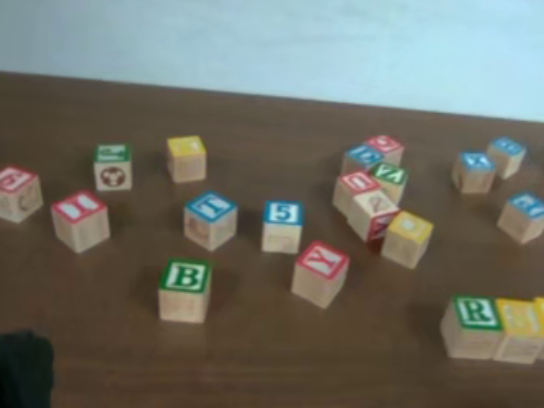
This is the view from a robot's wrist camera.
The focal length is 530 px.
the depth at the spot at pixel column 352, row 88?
0.649 m.

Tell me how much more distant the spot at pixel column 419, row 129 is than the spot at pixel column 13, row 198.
0.197 m.

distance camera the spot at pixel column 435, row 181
0.535 m.

